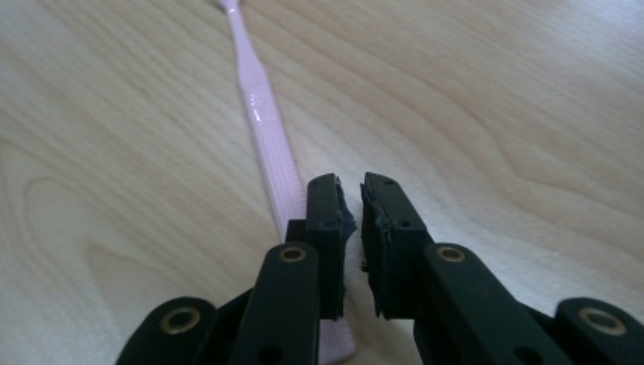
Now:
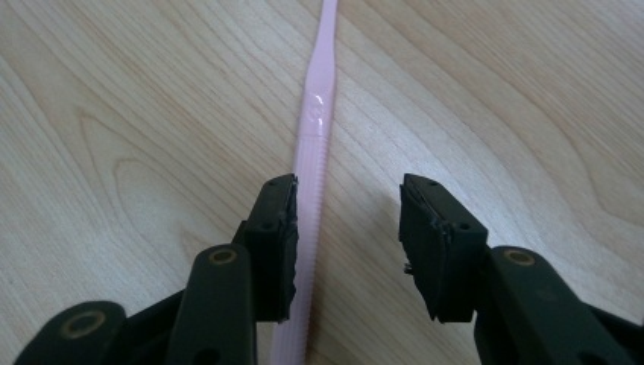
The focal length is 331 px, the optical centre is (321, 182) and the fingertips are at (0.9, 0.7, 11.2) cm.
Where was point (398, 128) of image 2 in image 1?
[312, 124]
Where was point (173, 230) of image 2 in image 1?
[80, 244]
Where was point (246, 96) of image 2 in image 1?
[165, 110]
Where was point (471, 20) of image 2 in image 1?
[371, 28]
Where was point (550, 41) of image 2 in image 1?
[442, 38]
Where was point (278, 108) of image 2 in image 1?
[195, 117]
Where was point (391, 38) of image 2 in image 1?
[300, 49]
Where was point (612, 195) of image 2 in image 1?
[524, 161]
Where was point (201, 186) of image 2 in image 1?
[114, 196]
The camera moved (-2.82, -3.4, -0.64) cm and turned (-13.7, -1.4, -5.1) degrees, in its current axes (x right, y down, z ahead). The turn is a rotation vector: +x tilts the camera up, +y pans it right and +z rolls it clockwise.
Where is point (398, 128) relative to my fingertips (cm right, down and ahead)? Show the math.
Match in image 1: (312, 124)
Lens distortion: small
With the camera's turn undone = (312, 124) rotated by (13.7, 1.4, 5.1) degrees = (329, 37)
Disparity in y = 37 - 128 = -91 px
Pixels from centre = 37 - 182 = -145 px
Depth = (focal length × move down - pixels from centre × move ahead) / disparity = (331 × (-3.4) - (-145) × (-0.64)) / (-91) = (-1125.4 - 92.8) / (-91) = -1218.2 / (-91) = 13.4 cm
Right of the camera = (x - centre x) × depth / focal length = (398 - 321) × 13.4 / 331 = 3.1 cm
Down from the camera = (y - centre y) × depth / focal length = (128 - 182) × 13.4 / 331 = -2.2 cm
From the fingertips = (right, down, depth) - fingertips = (3.1, -2.2, 13.4) - (0.9, 0.7, 11.2) = (2.2, -2.9, 2.2) cm
Would the fingertips close on that exact spot? no
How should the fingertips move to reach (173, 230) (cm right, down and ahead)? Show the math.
Match in image 1: (80, 244)
Lens distortion: small
With the camera's turn undone = (80, 244) rotated by (13.7, 1.4, 5.1) degrees = (93, 143)
Disparity in y = 143 - 230 = -87 px
Pixels from centre = 143 - 182 = -39 px
Depth = (focal length × move down - pixels from centre × move ahead) / disparity = (331 × (-3.4) - (-39) × (-0.64)) / (-87) = (-1125.4 - 24.96) / (-87) = -1150.36 / (-87) = 13.2 cm
Right of the camera = (x - centre x) × depth / focal length = (173 - 321) × 13.2 / 331 = -5.9 cm
Down from the camera = (y - centre y) × depth / focal length = (230 - 182) × 13.2 / 331 = 1.9 cm
From the fingertips = (right, down, depth) - fingertips = (-5.9, 1.9, 13.2) - (0.9, 0.7, 11.2) = (-6.8, 1.2, 2.0) cm
Would the fingertips close on that exact spot? no
